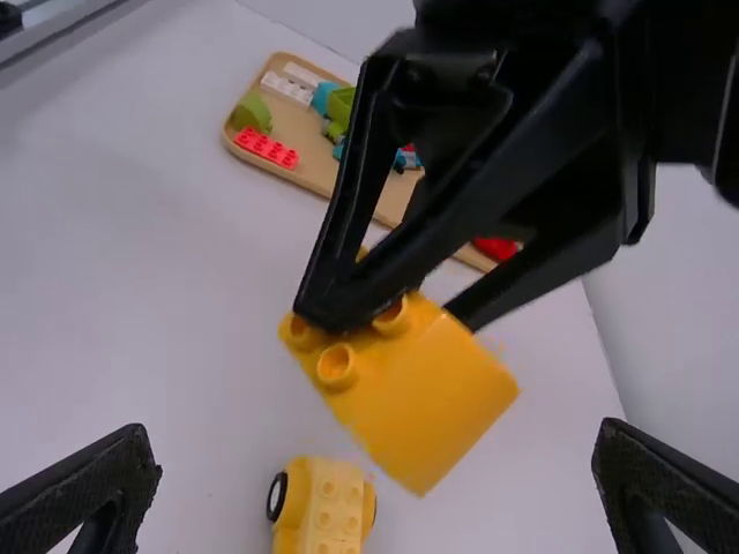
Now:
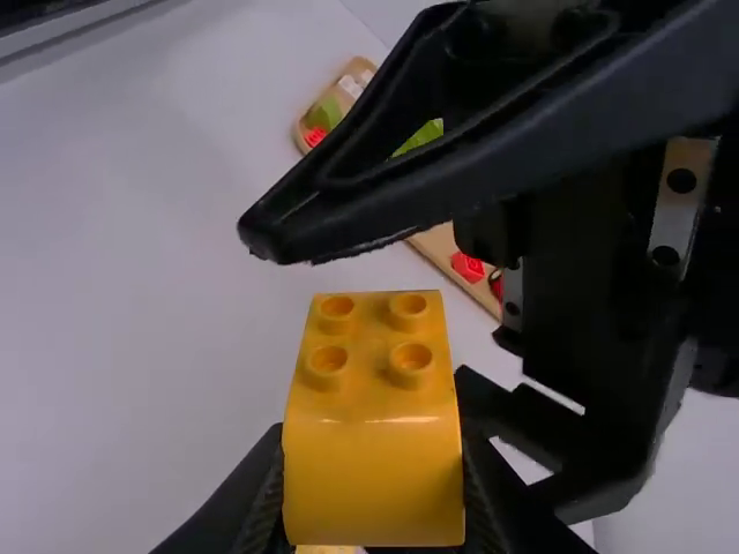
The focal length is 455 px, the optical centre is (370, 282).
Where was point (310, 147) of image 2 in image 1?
[241, 148]
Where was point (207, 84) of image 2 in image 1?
[119, 112]
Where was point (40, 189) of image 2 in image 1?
out of view
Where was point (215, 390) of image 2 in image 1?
[183, 409]
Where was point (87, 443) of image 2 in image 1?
hidden
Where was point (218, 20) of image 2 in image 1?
[120, 49]
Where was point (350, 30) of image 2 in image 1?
[265, 29]
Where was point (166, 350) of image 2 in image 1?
[121, 380]
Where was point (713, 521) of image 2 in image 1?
out of view
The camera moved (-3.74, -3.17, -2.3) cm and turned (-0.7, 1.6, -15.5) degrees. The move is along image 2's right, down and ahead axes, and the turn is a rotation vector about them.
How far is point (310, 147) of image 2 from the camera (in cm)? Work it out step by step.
Match in image 1: (241, 148)
Lens distortion: small
Corrected for the turn = (241, 148) rotated by (0.7, -1.6, 15.5) degrees = (269, 109)
Disparity in x = 269 - 310 = -41 px
Pixels from centre = 269 - 370 = -101 px
Depth = (focal length * move right - pixels from centre * move ahead) / disparity = (455 * (-3.74) - (-101) * (-2.3)) / (-41) = (-1701.7 - 232.3) / (-41) = -1934 / (-41) = 47.2 cm
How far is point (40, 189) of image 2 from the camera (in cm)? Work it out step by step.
Match in image 1: out of view, so can't triangulate
Estimated depth ≈ 29.0 cm
